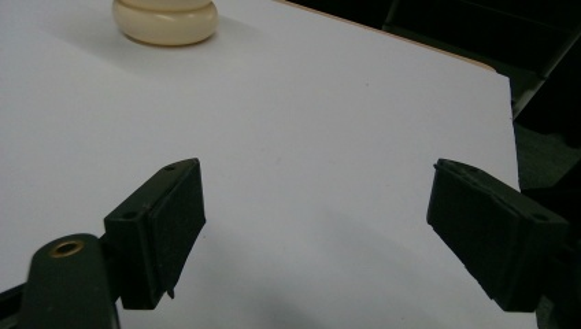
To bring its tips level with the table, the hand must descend 5.1 cm.
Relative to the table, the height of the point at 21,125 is 0.0 cm.
